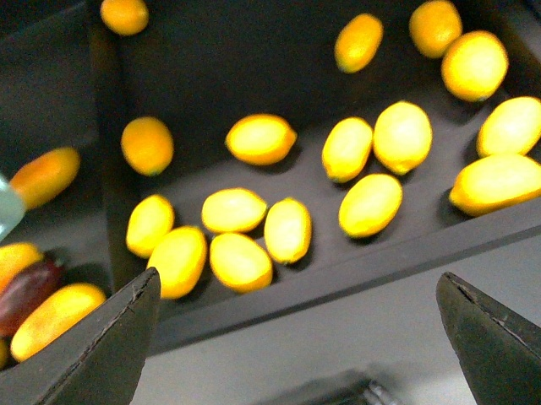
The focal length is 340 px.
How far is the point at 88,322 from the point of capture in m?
0.07

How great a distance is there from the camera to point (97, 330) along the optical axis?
71mm

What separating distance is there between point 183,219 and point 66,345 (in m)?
0.40

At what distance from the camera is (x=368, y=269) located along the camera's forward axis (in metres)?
0.32

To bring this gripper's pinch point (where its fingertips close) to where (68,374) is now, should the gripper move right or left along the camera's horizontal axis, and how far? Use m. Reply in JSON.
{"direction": "left", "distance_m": 0.045}

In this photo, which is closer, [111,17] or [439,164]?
[439,164]

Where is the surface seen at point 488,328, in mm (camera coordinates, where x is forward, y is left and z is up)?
(80, -52, -29)

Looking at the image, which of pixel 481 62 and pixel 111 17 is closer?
pixel 481 62

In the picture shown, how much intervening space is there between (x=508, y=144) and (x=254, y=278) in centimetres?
30.4

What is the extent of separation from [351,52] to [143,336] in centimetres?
45.4

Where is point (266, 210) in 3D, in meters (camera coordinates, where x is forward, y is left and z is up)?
(0.431, 0.005, -0.005)

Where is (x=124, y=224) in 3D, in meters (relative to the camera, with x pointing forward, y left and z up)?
(0.452, 0.197, -0.024)

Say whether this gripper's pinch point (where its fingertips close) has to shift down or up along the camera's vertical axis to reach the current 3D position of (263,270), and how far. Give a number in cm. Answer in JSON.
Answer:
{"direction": "down", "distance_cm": 4.8}

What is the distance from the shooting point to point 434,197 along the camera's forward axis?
1.275ft

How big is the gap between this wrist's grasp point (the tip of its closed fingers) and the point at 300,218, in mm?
279

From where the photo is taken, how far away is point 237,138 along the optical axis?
0.43 metres

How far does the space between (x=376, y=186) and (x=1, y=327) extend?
479 mm

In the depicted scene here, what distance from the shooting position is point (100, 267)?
17.85 inches

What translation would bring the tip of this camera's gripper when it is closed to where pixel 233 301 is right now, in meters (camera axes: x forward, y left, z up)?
(0.240, 0.045, -0.074)

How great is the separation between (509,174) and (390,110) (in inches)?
5.42

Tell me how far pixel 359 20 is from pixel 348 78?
77 mm

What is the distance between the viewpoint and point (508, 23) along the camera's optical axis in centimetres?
38.5

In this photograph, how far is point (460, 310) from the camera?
0.293 ft

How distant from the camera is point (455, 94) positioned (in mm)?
414
